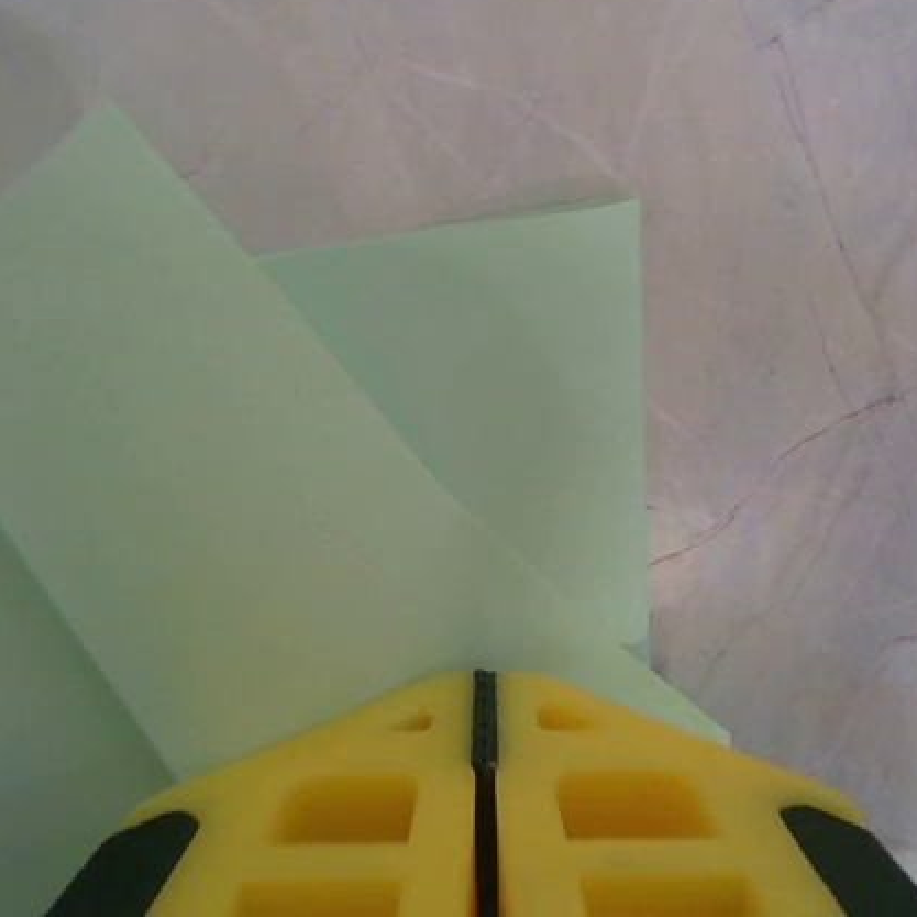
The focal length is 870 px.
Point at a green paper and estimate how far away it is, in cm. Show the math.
Pixel: (251, 555)
Opposite edges: (117, 693), (390, 428)
Apparent span = √((390 − 117)² + (693 − 428)²) = 380 px
Actual span ≈ 3.2 cm
Depth = focal length × actual span ÷ apparent span = 870 × 3.2 ÷ 380 = 7.3 cm
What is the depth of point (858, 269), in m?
0.117
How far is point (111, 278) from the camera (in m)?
0.064
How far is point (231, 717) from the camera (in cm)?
7.7
